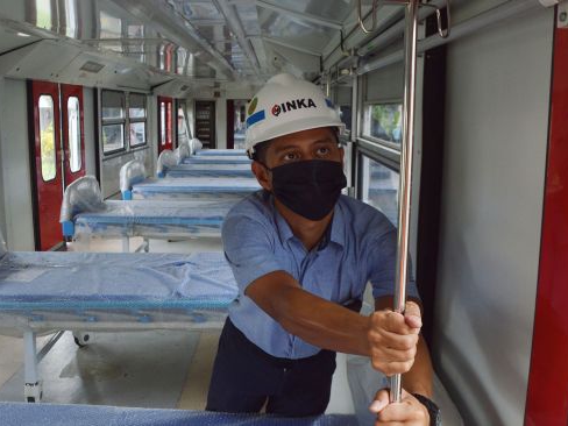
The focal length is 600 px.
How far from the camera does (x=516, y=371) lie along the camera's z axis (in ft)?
5.23

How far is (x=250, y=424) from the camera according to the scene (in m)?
1.98

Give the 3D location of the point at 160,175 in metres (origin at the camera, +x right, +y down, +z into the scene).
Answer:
(-2.16, -0.66, 10.32)

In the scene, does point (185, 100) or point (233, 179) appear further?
point (185, 100)

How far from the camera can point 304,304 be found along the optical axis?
4.80 ft

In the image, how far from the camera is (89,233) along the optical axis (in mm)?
5917

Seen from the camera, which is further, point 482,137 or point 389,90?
point 389,90

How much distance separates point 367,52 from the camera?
148 inches

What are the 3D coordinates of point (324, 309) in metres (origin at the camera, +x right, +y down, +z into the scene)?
(0.10, 0.23, 1.43)

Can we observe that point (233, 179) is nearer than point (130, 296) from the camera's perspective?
No

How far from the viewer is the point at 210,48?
6.18m

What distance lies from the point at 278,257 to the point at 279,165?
0.29 meters

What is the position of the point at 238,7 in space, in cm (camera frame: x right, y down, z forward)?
(-31, -138, 398)

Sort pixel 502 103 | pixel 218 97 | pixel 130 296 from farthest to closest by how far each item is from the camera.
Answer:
pixel 218 97, pixel 130 296, pixel 502 103

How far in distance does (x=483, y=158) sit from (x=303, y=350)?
0.85 m

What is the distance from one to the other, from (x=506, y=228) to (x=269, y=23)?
353 cm

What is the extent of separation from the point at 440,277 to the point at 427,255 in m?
0.10

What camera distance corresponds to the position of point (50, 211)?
24.2ft

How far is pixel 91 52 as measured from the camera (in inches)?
264

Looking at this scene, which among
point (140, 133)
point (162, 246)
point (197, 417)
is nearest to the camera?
point (197, 417)

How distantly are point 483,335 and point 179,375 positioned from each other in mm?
2769

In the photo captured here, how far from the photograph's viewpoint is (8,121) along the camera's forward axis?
20.1ft

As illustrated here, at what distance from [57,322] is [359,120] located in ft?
9.46
